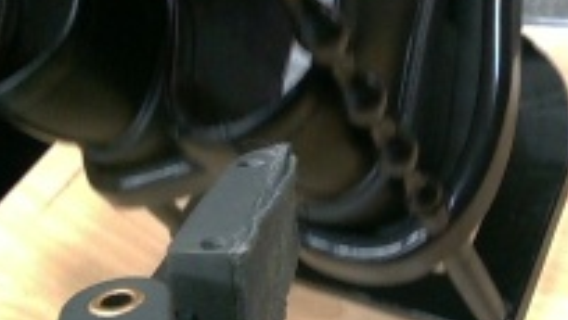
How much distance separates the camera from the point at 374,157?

22.2 cm

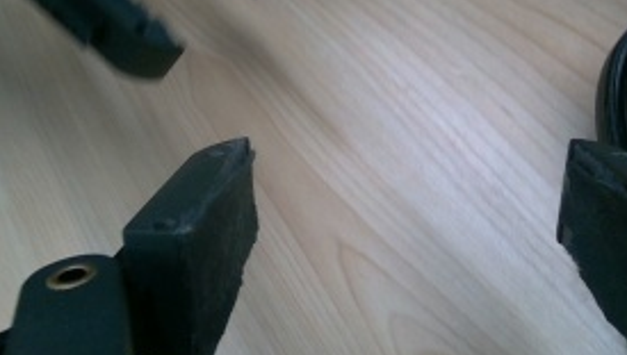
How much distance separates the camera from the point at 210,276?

7.6 cm

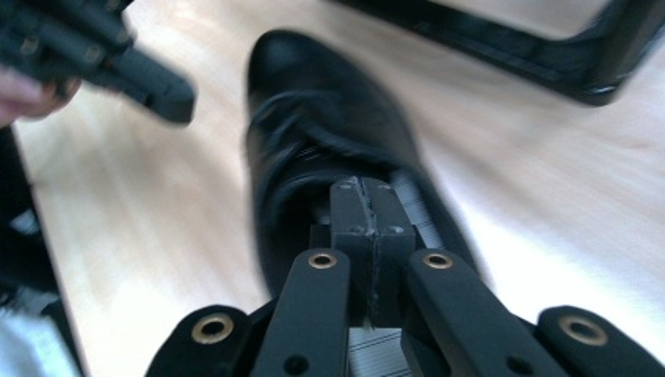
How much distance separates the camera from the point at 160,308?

24.4 cm

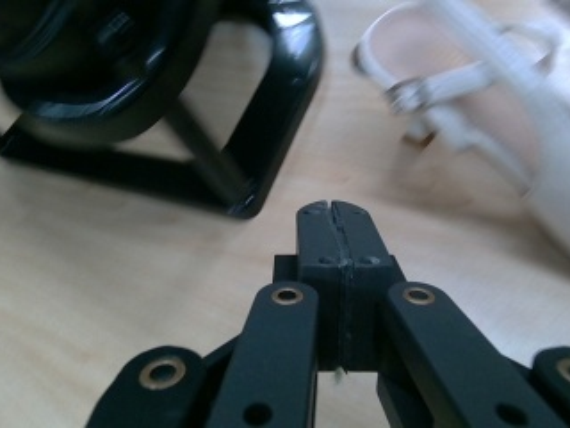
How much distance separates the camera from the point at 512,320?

16.4 cm

